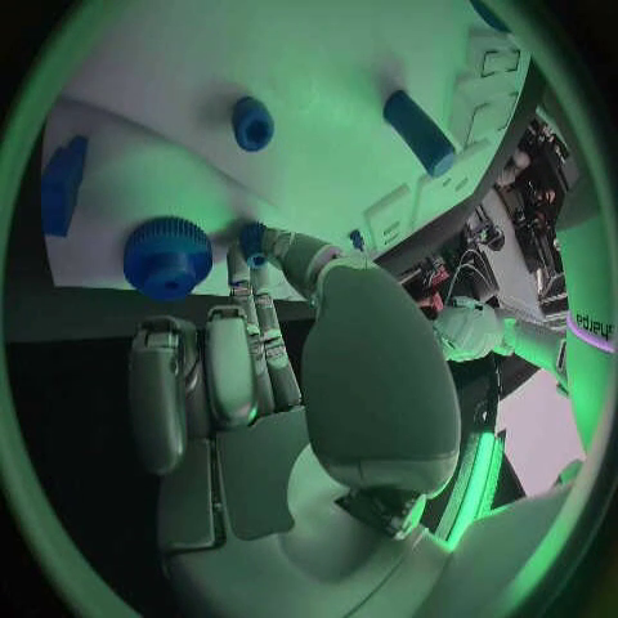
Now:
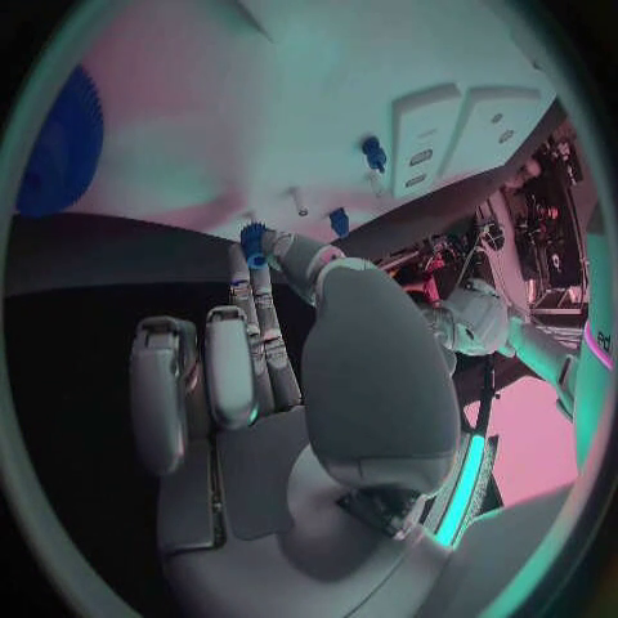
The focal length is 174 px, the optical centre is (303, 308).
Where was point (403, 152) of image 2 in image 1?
[377, 231]
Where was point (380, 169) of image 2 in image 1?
[361, 249]
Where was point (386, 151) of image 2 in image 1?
[366, 232]
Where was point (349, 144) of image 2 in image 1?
[340, 238]
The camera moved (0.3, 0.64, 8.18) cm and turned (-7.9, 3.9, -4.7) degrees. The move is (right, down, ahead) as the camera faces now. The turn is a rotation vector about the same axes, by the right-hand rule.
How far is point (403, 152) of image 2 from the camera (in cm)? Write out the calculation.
Same point in image 1: (377, 231)
Lens distortion: too large to triangulate
Depth by eye ≈ 10.5 cm
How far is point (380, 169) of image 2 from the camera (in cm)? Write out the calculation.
Same point in image 1: (361, 249)
Lens distortion: too large to triangulate
Depth by eye ≈ 10.5 cm
